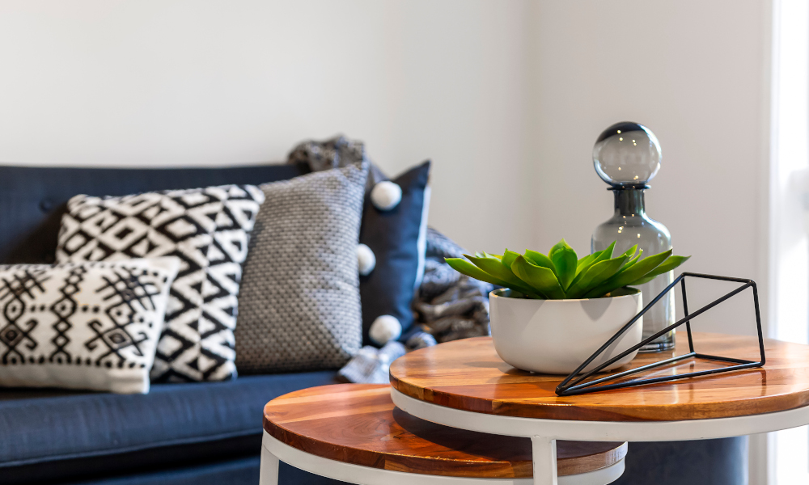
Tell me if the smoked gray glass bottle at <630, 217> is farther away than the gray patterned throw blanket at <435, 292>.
no
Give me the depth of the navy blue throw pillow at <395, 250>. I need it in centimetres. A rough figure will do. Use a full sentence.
Looking through the camera, the navy blue throw pillow at <395, 250> is about 230 centimetres away.
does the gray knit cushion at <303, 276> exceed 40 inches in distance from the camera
yes
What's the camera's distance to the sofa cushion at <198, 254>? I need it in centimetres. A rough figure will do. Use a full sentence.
The sofa cushion at <198, 254> appears at a camera distance of 206 centimetres.
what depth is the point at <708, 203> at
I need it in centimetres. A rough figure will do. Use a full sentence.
The distance from the camera to the point at <708, 203> is 244 centimetres.
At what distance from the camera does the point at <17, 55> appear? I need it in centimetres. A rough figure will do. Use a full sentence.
From the viewpoint of this photo, the point at <17, 55> is 238 centimetres away.
